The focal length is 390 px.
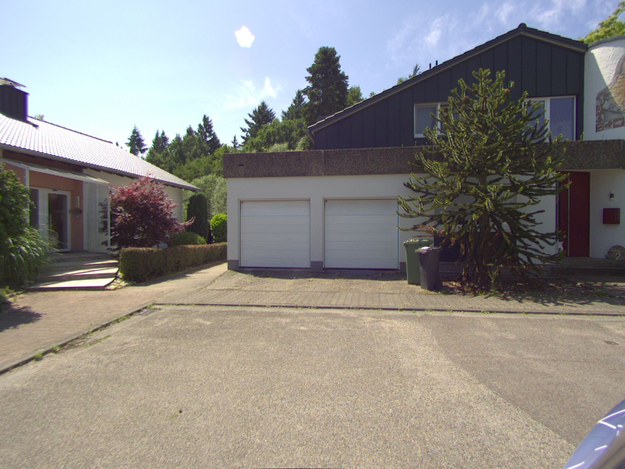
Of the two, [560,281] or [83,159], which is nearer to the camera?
[560,281]

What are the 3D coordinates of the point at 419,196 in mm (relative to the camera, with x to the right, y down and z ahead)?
(2589, -887, 9467)

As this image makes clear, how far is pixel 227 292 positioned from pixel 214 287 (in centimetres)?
83

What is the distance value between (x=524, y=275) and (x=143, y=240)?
11.8 m

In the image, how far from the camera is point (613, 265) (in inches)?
425

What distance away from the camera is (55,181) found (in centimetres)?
1275

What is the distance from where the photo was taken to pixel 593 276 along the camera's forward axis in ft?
33.6

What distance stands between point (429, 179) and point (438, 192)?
80 cm

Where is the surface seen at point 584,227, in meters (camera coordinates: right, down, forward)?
(8.15, -0.21, 11.91)

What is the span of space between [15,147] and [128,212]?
11.1ft

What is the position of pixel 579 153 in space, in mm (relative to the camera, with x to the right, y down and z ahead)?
(7161, -2093, 10651)

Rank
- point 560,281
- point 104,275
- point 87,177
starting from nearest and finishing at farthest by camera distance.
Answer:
point 560,281
point 104,275
point 87,177

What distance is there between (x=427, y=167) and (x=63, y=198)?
12409mm

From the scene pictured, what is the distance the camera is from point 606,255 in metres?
11.6

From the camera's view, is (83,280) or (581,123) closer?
(83,280)

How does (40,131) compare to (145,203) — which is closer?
(145,203)

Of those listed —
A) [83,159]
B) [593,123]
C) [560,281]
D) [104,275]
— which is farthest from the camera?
[83,159]

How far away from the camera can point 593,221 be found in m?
11.9

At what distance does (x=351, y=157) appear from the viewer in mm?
11568

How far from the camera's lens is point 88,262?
1139 cm

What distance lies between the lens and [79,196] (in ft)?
44.4

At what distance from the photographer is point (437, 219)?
11070 millimetres

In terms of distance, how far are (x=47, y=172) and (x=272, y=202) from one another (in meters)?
6.41
